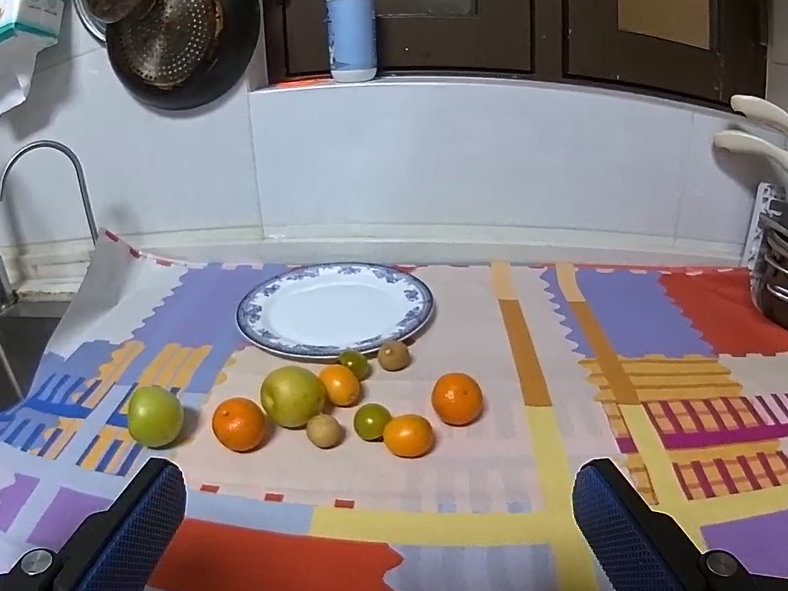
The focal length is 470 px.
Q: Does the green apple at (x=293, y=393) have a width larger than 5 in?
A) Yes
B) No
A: B)
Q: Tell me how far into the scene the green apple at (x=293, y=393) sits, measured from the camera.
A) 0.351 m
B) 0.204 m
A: A)
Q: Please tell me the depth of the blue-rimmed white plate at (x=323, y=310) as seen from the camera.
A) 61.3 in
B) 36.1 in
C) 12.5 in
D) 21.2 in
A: D)
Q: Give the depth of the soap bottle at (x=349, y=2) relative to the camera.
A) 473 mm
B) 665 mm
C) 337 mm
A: A)
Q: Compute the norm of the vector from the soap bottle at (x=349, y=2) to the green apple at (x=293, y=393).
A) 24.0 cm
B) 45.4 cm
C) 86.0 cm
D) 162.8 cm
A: B)
